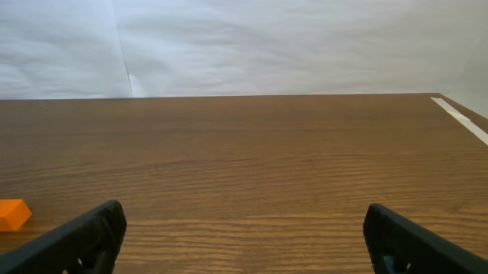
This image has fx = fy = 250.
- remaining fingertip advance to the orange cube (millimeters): 139
